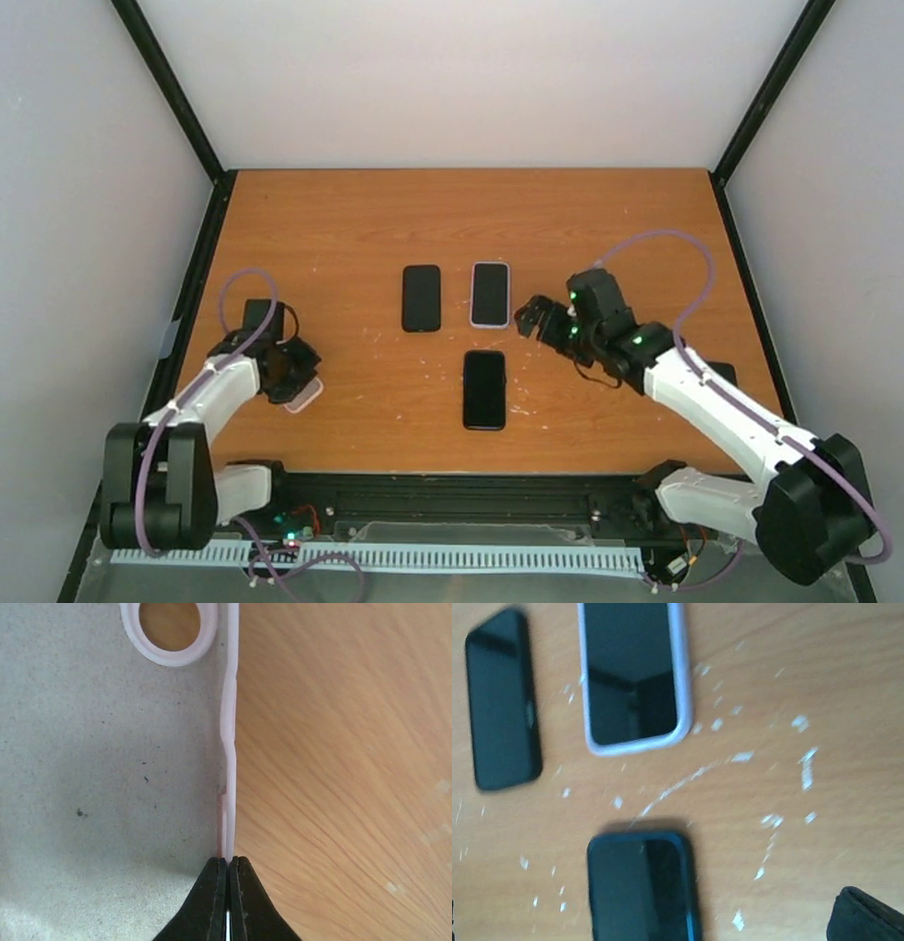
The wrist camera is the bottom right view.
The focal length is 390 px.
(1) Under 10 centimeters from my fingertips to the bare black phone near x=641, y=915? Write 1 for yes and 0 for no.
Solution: 0
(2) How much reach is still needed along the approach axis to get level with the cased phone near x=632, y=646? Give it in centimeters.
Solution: about 18.5 centimeters
